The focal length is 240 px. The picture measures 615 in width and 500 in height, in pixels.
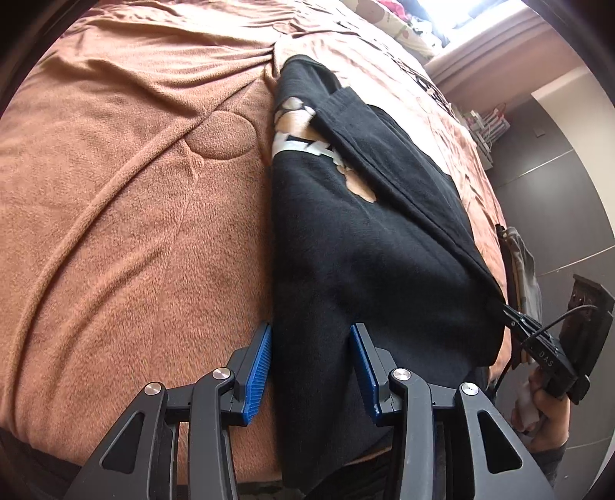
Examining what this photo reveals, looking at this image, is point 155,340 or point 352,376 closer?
point 155,340

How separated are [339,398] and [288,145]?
0.157 meters

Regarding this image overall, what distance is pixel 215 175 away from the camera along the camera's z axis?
5.27 inches

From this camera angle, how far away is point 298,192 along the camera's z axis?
0.440ft

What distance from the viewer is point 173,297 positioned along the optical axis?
102 millimetres

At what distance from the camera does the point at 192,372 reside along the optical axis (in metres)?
0.097

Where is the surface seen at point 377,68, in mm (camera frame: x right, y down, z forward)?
(156, -450, 383)

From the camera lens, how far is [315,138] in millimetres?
152

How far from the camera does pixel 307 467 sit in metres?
0.093

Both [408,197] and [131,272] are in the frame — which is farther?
[408,197]

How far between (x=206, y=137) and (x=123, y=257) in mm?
97

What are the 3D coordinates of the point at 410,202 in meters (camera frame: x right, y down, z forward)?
(0.079, -0.050, 0.167)

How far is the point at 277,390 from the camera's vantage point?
0.110 metres

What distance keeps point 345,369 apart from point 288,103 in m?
0.190

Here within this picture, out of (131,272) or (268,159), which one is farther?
(268,159)

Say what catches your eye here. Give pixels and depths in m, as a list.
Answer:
- blanket (135, 231): 0.099 m
- shirt (346, 269): 0.130 m

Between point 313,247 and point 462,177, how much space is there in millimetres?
487

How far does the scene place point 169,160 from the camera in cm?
11.8
